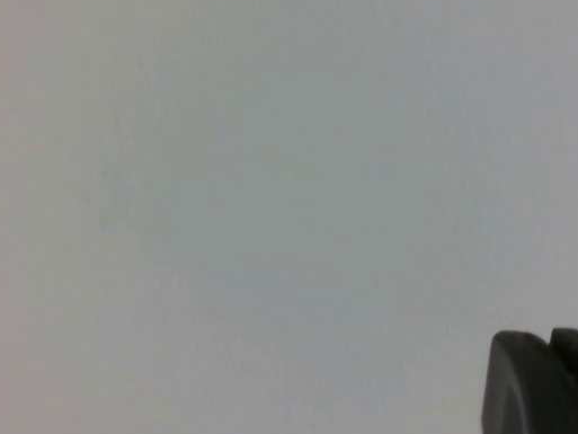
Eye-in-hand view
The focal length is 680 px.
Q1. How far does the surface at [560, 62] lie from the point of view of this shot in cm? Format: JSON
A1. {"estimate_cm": 42.7}

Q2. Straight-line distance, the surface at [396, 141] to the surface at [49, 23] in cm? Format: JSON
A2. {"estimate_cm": 23.8}

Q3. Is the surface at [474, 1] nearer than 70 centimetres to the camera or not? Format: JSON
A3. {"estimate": true}

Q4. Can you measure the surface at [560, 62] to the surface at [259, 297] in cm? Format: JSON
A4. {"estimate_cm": 23.9}

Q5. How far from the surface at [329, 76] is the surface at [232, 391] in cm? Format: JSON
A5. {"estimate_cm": 21.4}

